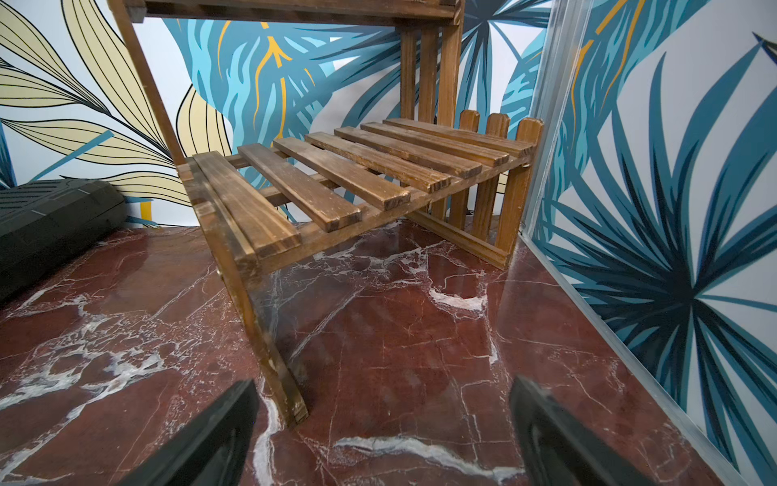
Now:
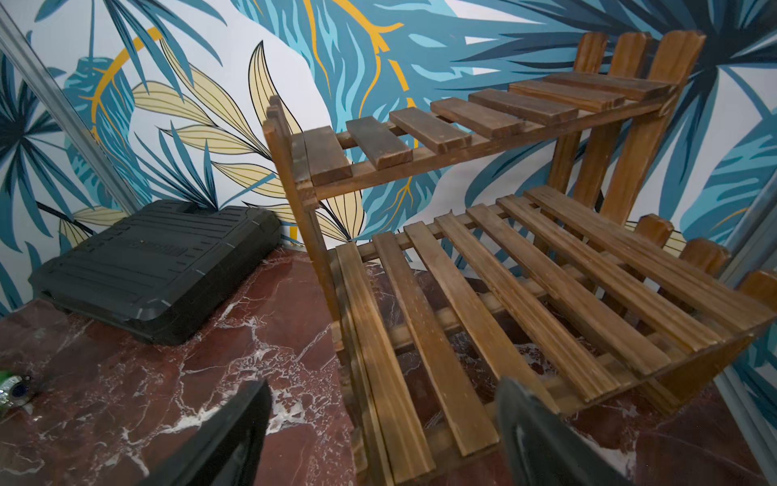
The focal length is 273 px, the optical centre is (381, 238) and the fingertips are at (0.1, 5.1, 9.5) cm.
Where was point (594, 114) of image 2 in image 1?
[409, 2]
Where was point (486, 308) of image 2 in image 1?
[351, 163]
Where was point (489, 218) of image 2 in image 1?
[354, 131]
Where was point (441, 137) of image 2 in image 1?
out of view
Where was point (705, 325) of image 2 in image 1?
[500, 151]
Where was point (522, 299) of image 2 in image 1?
[380, 157]
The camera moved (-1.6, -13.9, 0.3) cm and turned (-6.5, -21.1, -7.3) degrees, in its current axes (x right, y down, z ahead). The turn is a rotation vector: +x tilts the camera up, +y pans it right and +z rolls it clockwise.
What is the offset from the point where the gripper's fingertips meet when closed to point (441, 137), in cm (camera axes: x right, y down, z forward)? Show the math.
In image 1: out of view, so can't triangulate
Depth by eye ~ 18.1 cm
Right of the camera ~ 4.0 cm
Down from the camera ~ -6.3 cm
Offset = (right, down, depth) - fingertips = (4.0, -6.3, 18.1) - (0.1, 5.1, 9.5) = (3.9, -11.4, 8.6) cm
Between the fingers? no
